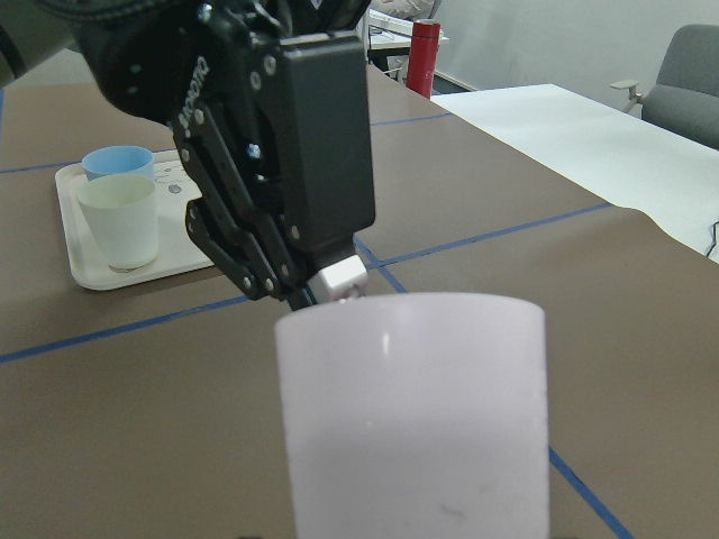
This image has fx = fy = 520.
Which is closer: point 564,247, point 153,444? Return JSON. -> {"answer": "point 153,444"}
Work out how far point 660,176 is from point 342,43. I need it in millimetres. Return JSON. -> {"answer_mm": 1170}
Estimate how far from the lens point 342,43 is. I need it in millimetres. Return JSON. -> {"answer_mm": 154}
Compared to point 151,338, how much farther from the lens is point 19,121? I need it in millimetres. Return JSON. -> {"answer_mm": 395}
